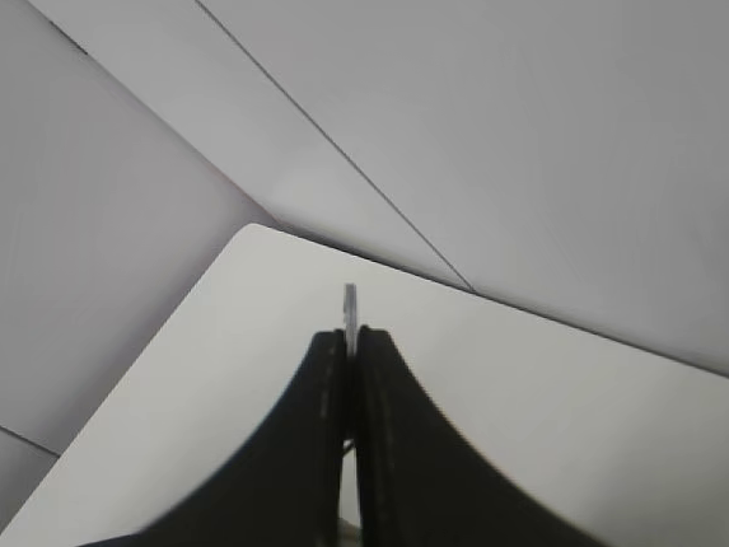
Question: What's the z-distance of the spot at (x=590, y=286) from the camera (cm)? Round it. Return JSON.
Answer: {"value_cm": 29}

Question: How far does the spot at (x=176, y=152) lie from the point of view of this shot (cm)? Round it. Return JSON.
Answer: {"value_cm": 71}

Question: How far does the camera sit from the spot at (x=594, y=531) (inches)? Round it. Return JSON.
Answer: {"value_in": 11}

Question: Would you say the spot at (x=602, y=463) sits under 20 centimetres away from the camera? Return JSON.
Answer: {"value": false}

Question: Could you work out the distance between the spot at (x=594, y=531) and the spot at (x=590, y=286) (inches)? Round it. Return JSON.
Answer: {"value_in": 4}

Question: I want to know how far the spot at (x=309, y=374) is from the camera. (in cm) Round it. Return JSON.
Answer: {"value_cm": 10}

